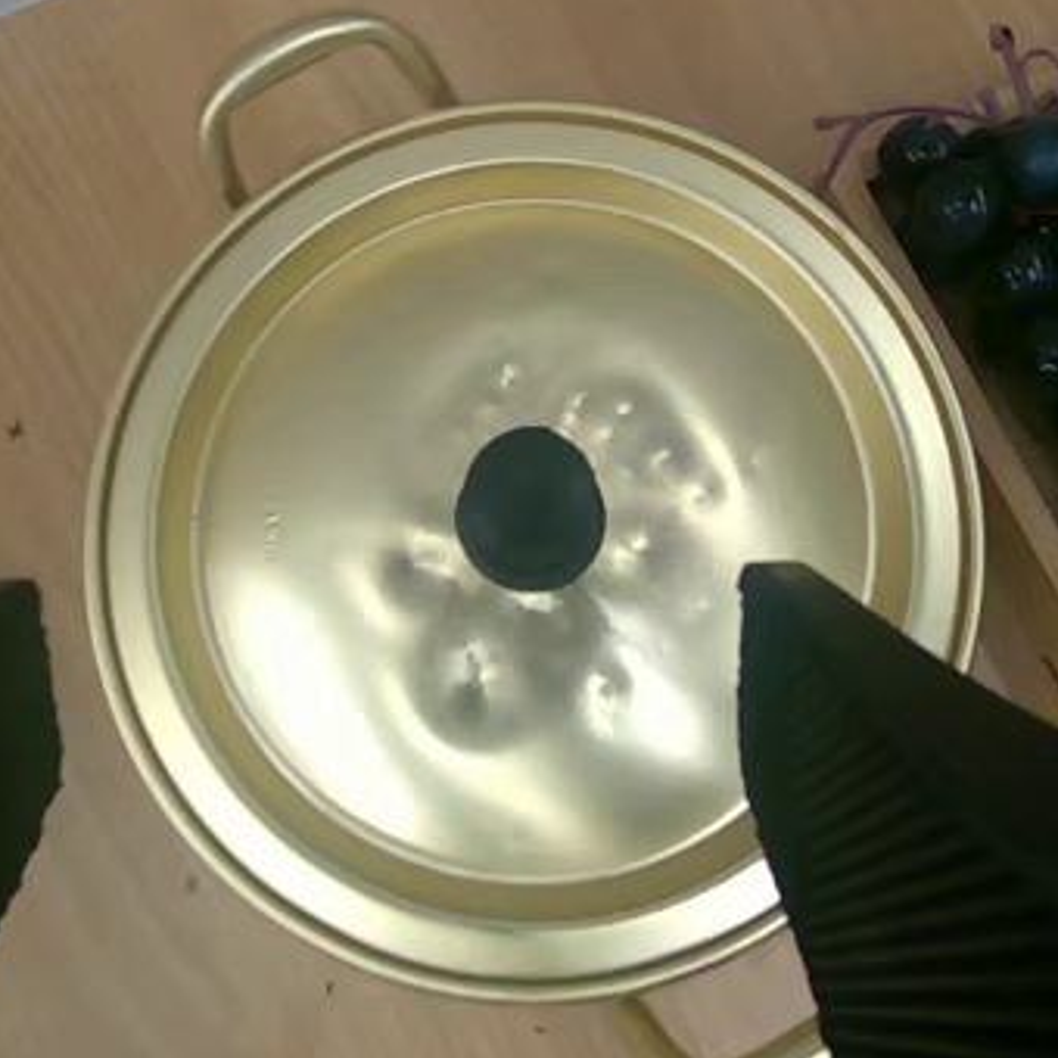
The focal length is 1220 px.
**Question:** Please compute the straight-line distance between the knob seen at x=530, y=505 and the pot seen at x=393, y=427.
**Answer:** 4.4 centimetres

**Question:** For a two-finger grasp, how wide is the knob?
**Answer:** 2.6 centimetres

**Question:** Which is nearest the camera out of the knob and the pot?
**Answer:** the knob

